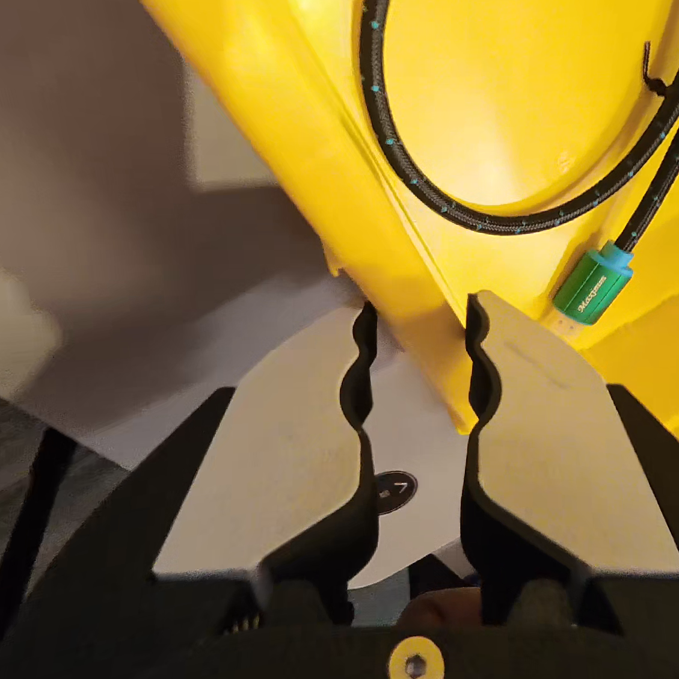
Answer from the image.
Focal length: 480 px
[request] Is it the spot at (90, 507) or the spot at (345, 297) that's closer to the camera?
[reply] spot at (345, 297)
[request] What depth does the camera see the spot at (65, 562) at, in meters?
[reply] 0.072
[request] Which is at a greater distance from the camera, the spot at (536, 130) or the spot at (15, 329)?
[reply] spot at (15, 329)
